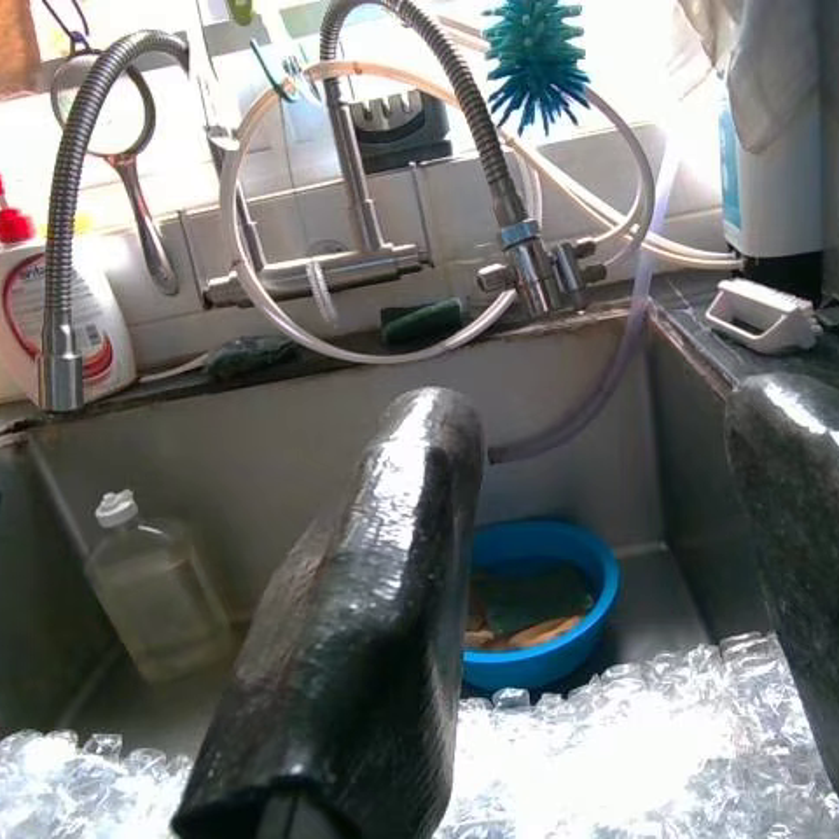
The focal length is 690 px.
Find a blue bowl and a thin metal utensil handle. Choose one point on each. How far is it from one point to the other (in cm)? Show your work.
Blue bowl: at (520, 549), depth ≈ 56.1 cm
Thin metal utensil handle: at (158, 263), depth ≈ 56.9 cm
Gap in the image plane ≈ 38.3 cm
Depth gap = 56.9 - 56.1 = 0.8 cm
Total distance = √(gap in the image plane² + depth gap²) = √(38.3² + 0.8²) = 38.3 cm
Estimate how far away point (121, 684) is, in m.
0.56
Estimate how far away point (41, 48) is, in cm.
51.2
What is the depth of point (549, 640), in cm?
47.5
